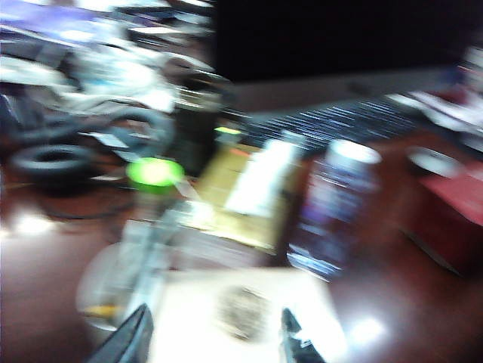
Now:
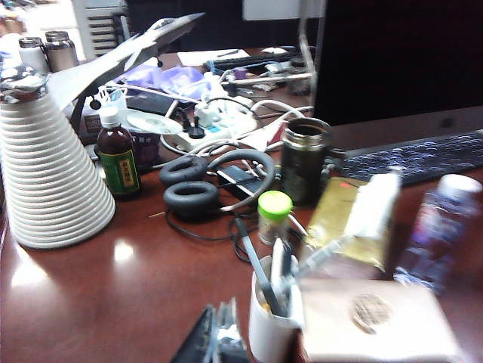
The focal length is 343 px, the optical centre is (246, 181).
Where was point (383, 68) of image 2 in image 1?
[288, 16]
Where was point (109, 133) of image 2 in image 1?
out of view
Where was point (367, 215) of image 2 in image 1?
[254, 189]
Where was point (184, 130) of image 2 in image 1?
[60, 82]
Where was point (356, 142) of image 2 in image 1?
[261, 104]
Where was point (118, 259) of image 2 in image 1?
out of view
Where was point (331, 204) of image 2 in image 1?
[216, 174]
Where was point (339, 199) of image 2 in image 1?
[225, 168]
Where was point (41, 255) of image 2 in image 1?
out of view
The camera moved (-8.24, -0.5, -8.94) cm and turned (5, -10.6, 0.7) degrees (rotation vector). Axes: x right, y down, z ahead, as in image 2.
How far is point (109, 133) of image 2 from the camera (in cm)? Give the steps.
Match in image 1: out of view, so can't triangulate
Estimated depth ≈ 60.0 cm
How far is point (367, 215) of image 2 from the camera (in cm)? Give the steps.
Match in image 1: (254, 189)
Lens distortion: small
Corrected for the turn = (254, 189) rotated by (-5, 10.6, -0.7) degrees = (319, 219)
Disparity in x = 319 − 367 = -48 px
Pixels from centre = 319 − 246 = 73 px
Depth = (focal length × move right − pixels from centre × move ahead) / disparity = (343 × (-8.24) − 73 × (-8.94)) / (-48) = (-2826.32 − (-652.62)) / (-48) = -2173.7 / (-48) = 45.3 cm
